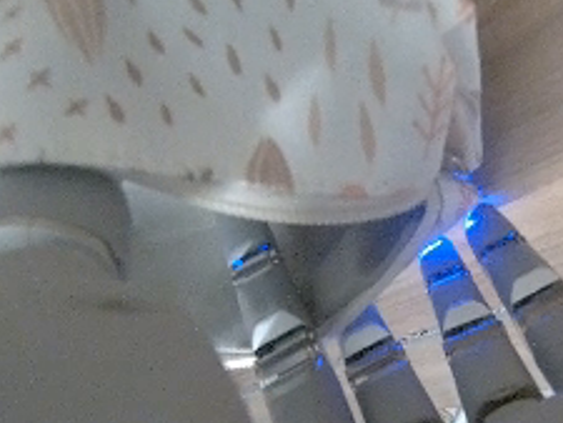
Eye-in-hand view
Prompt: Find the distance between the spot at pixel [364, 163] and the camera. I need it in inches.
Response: Approximately 3.7 in.

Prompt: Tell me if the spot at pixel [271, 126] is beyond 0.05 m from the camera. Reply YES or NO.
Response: YES

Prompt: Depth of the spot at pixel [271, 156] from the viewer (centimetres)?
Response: It's 9.4 cm away.

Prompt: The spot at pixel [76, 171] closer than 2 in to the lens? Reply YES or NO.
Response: NO

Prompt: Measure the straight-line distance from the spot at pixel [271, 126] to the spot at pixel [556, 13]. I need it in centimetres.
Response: ~6.8 cm

